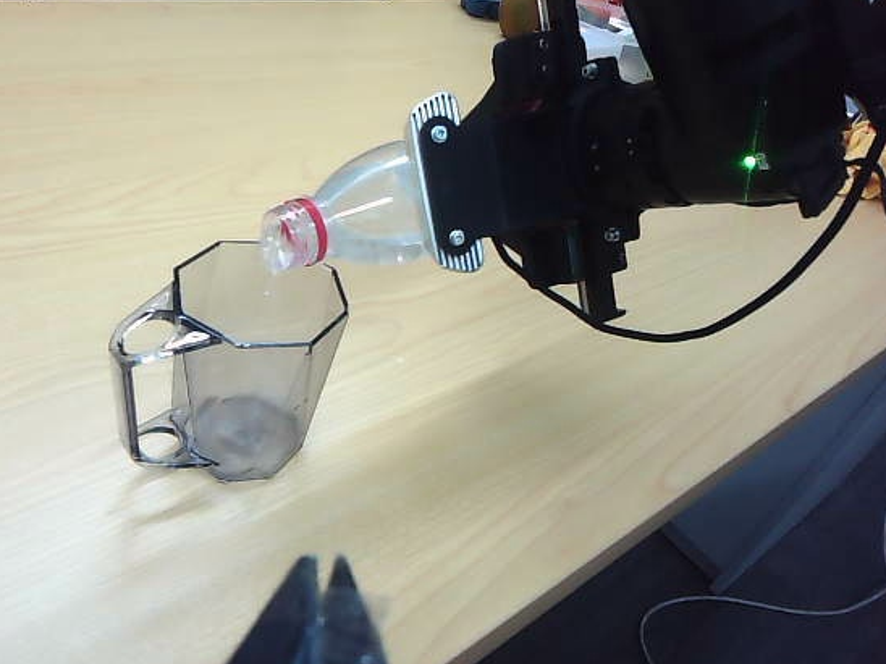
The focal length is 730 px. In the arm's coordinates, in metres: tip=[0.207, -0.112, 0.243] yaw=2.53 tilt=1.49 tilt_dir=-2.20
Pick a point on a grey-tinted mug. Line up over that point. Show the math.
Grey-tinted mug: pixel (253, 364)
Going straight down, the gripper lands: below the image
Gap right in the image ≈ -0.033 m
Gap up in the image ≈ 0.188 m
Image right, in the arm's axes = (cos(yaw), sin(yaw)) = (cos(2.53), sin(2.53)) = (-0.819, 0.574)
Image up, in the arm's axes = (-sin(yaw), cos(yaw)) = (-0.574, -0.819)
Move = gap right * image right + gap up * image up = -0.033 * (-0.819, 0.574) + 0.188 * (-0.574, -0.819) = (-0.081, -0.173) m
Target = tip + move = (0.207, -0.112) + (-0.081, -0.173) = (0.126, -0.285) m
Distance to move = sqrt((-0.081)^2 + (-0.173)^2) = 0.191 m
Lined up before moving (within 0.02 m)? 0.191 >= 0.02, so no
